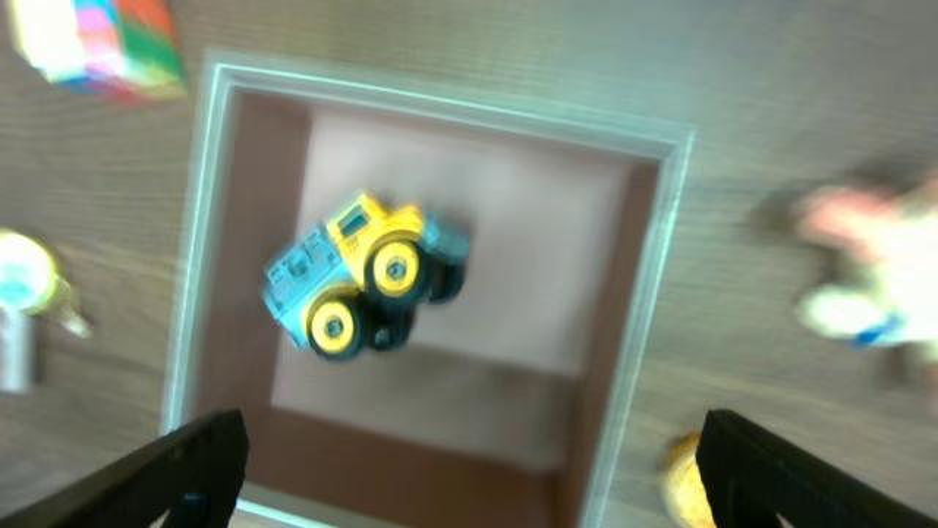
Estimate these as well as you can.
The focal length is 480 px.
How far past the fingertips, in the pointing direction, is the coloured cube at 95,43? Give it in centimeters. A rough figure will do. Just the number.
20
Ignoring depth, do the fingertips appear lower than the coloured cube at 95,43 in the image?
yes
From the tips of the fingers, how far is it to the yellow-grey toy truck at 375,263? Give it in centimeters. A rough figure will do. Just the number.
15
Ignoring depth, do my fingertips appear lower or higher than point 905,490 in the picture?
higher
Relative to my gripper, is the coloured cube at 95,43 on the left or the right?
left
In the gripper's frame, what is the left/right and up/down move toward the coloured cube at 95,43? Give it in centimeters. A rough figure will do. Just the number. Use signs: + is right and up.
-20, 7
